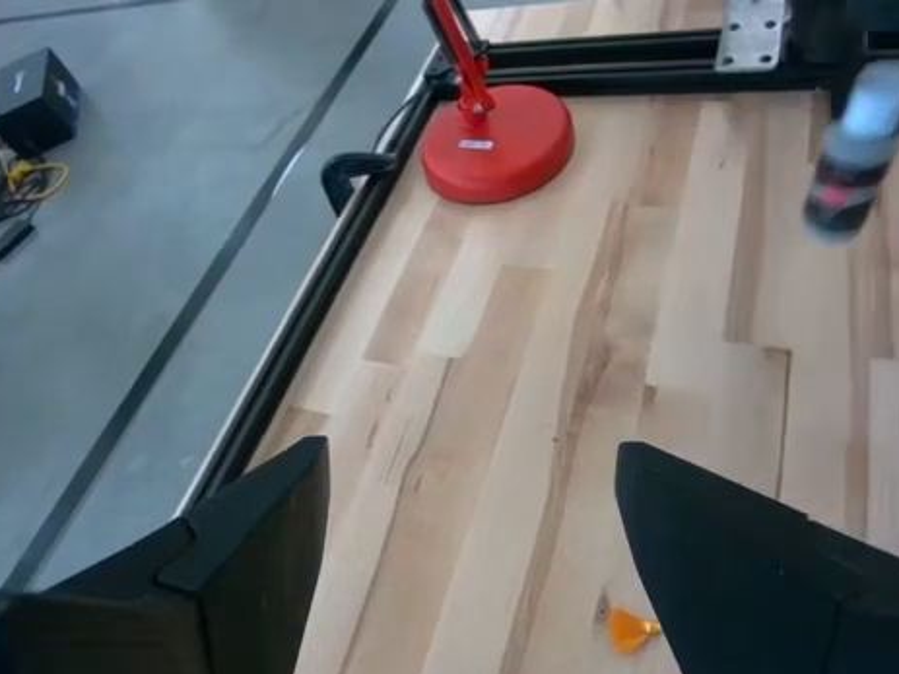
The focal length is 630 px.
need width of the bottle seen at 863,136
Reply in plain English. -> Width-wise, the bottle seen at 863,136 comes in at 1.3 in.
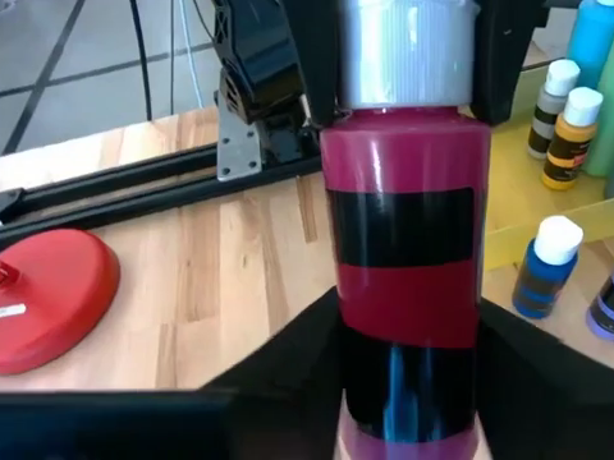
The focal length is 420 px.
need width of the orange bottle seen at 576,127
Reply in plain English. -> Width-wise, the orange bottle seen at 576,127 comes in at 1.2 in.
